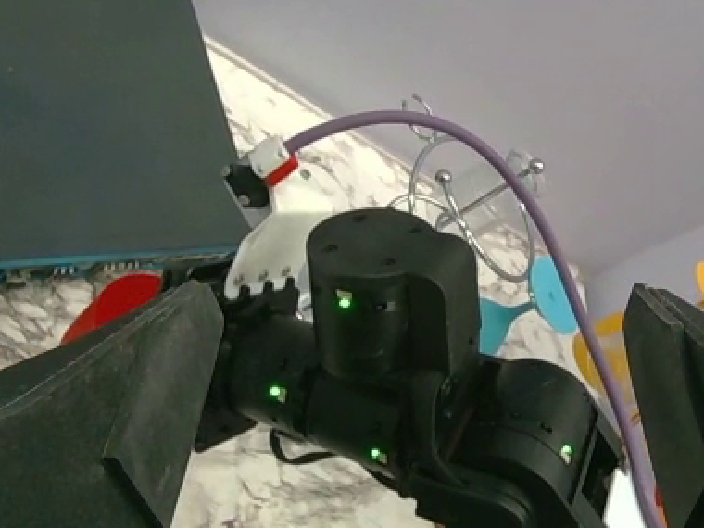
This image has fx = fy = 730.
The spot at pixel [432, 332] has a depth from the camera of 302 mm.
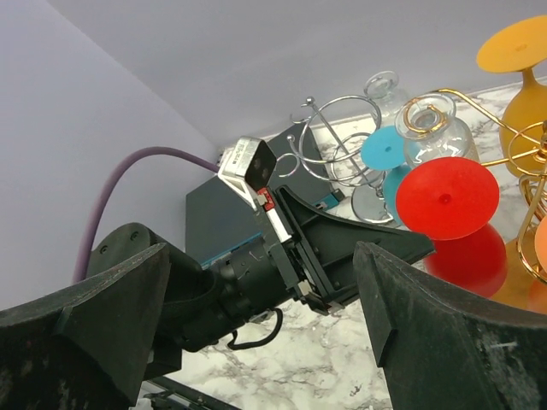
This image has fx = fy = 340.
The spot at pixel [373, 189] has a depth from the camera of 707 mm.
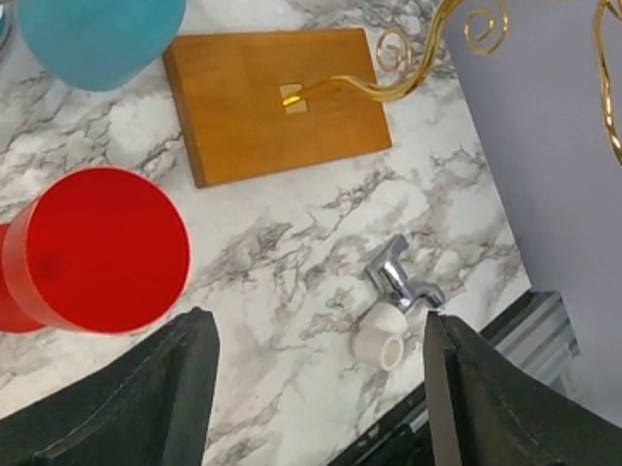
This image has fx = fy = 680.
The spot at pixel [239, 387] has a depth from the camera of 560 mm.
